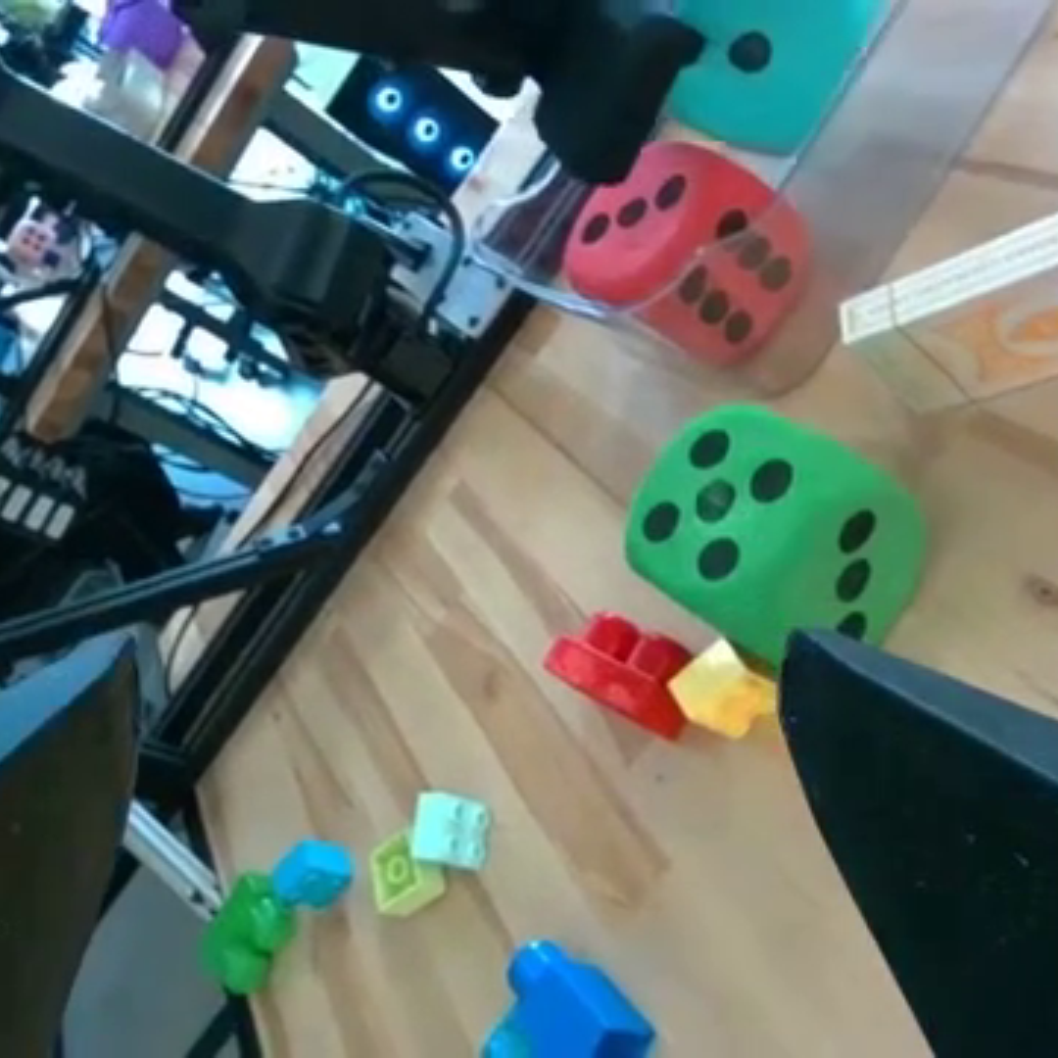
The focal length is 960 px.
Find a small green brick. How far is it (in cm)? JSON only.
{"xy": [251, 930], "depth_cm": 57.4}
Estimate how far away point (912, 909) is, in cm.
8.5
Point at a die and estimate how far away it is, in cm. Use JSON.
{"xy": [771, 527], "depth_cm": 33.2}
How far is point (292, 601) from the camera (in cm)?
70.7
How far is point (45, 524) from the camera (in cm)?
185.4
